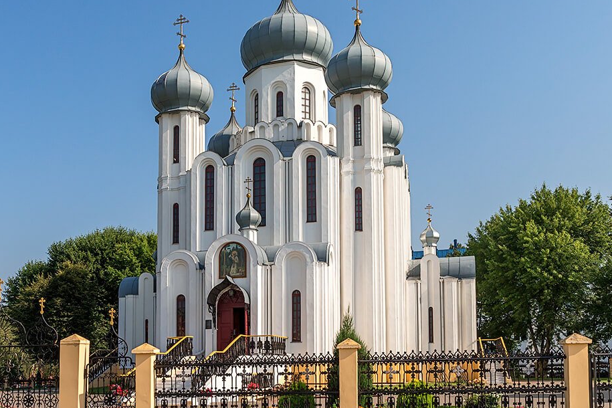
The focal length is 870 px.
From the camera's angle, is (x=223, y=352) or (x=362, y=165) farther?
(x=362, y=165)

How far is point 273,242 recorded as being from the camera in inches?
1263

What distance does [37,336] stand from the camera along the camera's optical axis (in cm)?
2085

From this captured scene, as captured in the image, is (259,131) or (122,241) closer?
(259,131)

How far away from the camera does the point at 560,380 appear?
16.1 m

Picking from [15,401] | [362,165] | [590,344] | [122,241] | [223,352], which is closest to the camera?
[590,344]

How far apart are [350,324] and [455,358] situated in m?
13.2

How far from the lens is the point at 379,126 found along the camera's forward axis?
32.9 m

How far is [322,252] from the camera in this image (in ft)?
101

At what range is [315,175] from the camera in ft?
105

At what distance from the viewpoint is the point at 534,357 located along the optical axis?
1586 centimetres

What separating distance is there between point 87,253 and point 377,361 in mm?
34513

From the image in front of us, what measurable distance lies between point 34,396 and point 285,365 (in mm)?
6280

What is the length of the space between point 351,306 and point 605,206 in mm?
15843

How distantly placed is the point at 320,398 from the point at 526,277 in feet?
76.8

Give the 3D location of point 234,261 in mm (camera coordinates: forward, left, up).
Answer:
(30858, 2532, -2043)

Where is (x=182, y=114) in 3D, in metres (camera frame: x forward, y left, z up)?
(35.27, 5.03, 3.63)

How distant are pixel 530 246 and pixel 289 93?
40.9 ft

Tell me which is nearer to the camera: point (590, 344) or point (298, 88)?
point (590, 344)

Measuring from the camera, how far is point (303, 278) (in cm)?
3047

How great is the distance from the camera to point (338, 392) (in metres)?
16.4

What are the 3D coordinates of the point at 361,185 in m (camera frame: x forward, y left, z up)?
(32.28, -2.04, 0.68)

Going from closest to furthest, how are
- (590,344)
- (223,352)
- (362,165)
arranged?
(590,344) → (223,352) → (362,165)
